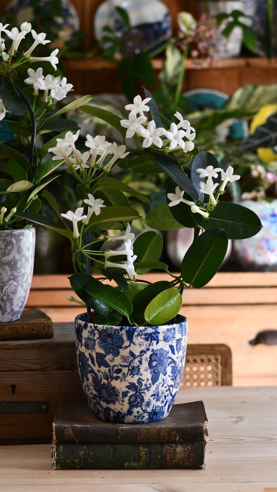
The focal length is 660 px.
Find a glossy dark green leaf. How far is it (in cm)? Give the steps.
Pixel: (204, 258)
Edges: (189, 283), (221, 229)
Size in the image = √((221 - 189)² + (283 - 229)²) = 63 px
True size ≈ 8.3 cm
Depth = focal length × true size / size in the image = 660 × 8.3 / 63 = 87.0 cm
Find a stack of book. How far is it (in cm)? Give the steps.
Pixel: (130, 440)
Edges: (53, 441), (207, 440)
Size in the image = √((207 - 53)² + (441 - 440)²) = 154 px
True size ≈ 20.0 cm
Depth = focal length × true size / size in the image = 660 × 20.0 / 154 = 85.7 cm
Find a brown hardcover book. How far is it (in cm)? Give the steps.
Pixel: (141, 433)
Edges: (52, 426), (206, 426)
Size in the image = 206 - 52 = 154 px
True size ≈ 20.0 cm
Depth = focal length × true size / size in the image = 660 × 20.0 / 154 = 85.7 cm
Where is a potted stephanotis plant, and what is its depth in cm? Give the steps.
Pixel: (113, 276)
Edges: (125, 421), (150, 94)
Size in the image = √((150 - 125)² + (421 - 94)²) = 328 px
True size ≈ 42.9 cm
Depth = focal length × true size / size in the image = 660 × 42.9 / 328 = 86.3 cm
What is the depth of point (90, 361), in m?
0.858
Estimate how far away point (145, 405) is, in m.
0.854
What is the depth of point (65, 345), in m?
0.966
